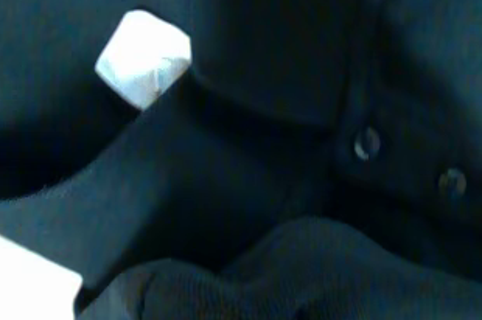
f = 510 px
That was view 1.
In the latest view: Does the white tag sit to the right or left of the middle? left
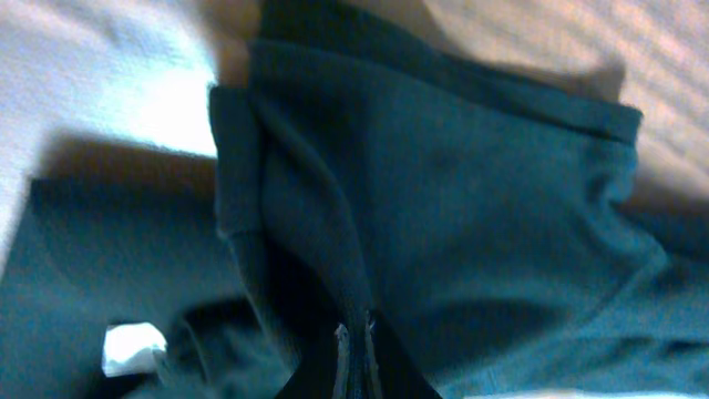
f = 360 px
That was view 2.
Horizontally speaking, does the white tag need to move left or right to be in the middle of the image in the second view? right
